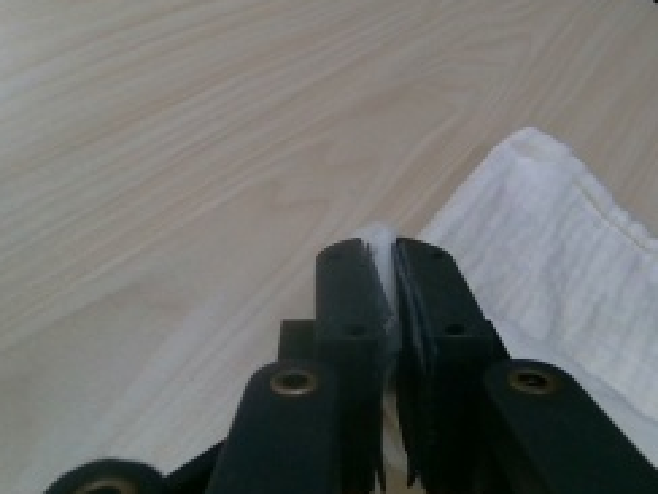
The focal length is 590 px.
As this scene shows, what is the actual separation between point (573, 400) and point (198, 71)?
24.8 centimetres

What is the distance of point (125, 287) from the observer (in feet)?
0.651

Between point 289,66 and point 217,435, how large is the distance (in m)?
0.194

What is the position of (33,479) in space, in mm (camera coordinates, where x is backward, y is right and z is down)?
(-156, -81, 63)

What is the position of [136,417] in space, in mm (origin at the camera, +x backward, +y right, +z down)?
(-174, -58, 51)

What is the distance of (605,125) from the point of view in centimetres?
35.8

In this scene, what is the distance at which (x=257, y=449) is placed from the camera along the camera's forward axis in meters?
0.060

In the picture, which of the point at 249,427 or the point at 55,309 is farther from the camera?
the point at 55,309

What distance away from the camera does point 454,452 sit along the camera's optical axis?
0.259ft

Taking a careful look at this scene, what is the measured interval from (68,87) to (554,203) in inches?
8.93

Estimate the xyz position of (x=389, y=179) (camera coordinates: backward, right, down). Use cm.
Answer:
(-27.0, 2.8, -3.1)

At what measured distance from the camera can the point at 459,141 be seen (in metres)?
0.303

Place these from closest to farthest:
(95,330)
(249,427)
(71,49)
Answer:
(249,427)
(95,330)
(71,49)

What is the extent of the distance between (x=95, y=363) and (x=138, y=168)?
0.277ft

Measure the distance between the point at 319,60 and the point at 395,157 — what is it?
7.3 centimetres

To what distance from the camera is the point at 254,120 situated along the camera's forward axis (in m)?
0.266

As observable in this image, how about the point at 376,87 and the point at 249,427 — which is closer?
the point at 249,427

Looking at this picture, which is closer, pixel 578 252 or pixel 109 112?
pixel 109 112

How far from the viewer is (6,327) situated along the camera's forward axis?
178mm

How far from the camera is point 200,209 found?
0.227m

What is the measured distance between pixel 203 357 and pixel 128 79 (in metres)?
0.139

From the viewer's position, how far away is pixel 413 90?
31.9 cm

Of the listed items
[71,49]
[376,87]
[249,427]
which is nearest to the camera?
[249,427]
